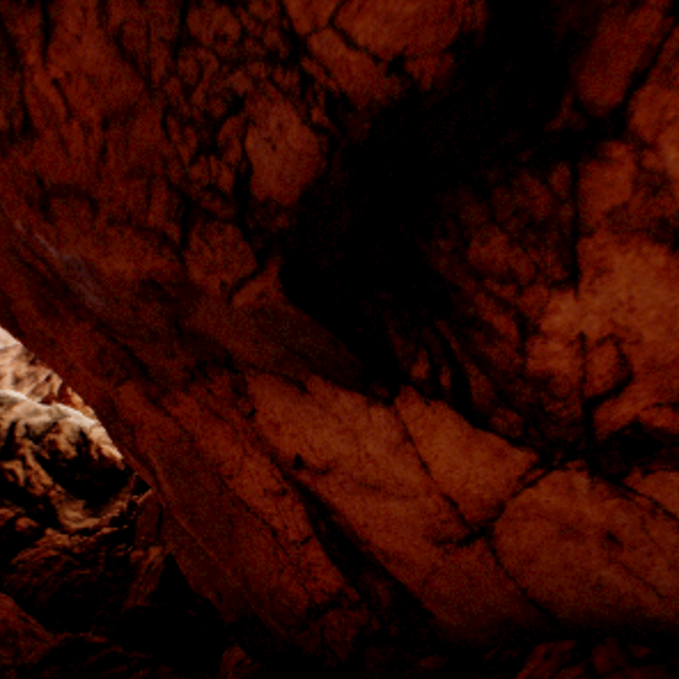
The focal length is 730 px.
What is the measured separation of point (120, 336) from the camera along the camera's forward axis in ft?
29.4

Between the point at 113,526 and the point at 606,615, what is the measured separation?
31891 millimetres

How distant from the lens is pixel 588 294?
5.33 meters

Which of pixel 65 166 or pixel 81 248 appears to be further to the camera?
pixel 81 248

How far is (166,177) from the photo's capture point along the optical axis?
6.78 metres

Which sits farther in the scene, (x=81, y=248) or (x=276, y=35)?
(x=81, y=248)

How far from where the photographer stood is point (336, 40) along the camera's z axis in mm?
5188

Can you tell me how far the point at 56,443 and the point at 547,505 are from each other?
36.9 m

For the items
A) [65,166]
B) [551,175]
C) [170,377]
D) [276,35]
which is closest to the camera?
[551,175]

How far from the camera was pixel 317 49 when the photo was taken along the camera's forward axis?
529cm

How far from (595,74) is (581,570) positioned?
154 inches

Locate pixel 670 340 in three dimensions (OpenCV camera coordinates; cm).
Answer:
(227, 5, 514)

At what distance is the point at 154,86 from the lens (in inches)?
255

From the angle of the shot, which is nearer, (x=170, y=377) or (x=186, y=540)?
(x=170, y=377)

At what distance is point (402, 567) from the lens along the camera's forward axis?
794cm

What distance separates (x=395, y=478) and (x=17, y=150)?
16.0 feet

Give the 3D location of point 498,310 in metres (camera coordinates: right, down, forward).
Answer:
(1.22, -0.17, 5.81)

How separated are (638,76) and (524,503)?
135 inches

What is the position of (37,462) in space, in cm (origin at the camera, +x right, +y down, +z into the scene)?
(-1598, 667, 3807)

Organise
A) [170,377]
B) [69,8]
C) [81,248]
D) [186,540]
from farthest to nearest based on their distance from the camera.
[186,540] → [170,377] → [81,248] → [69,8]

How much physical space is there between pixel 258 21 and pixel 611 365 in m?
3.48

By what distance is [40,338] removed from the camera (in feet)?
32.3

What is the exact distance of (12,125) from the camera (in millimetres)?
7357
